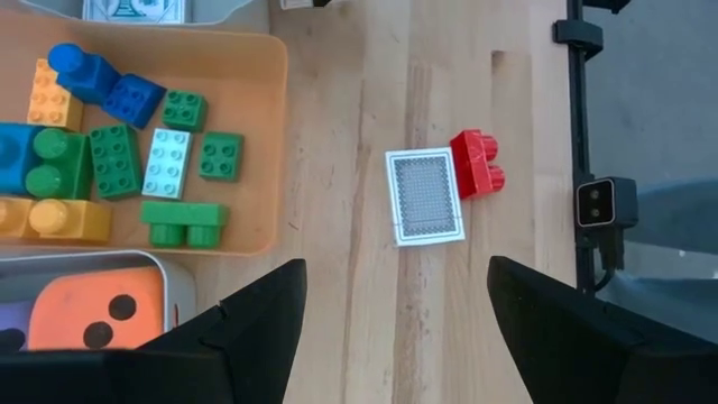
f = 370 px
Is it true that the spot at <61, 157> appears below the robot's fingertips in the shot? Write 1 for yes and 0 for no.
0.
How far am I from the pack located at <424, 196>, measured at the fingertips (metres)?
It measures 0.24 metres.
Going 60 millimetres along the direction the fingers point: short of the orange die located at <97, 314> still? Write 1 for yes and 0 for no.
1
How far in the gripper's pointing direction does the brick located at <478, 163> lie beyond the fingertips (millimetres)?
Roughly 238 millimetres ahead of the tips.
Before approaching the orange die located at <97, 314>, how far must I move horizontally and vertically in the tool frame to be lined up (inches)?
The alignment correction needed for the orange die located at <97, 314> in the tool frame is 7 inches to the left and 4 inches down.
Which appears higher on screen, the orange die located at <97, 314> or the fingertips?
In the photo, the fingertips appear higher than the orange die located at <97, 314>.
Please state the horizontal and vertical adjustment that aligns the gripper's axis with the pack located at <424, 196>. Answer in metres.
Aligning the claw with the pack located at <424, 196> in gripper coordinates takes 0.05 metres to the right and 0.05 metres down.
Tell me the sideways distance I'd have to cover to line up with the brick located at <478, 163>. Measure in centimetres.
Looks like 10 centimetres to the right.
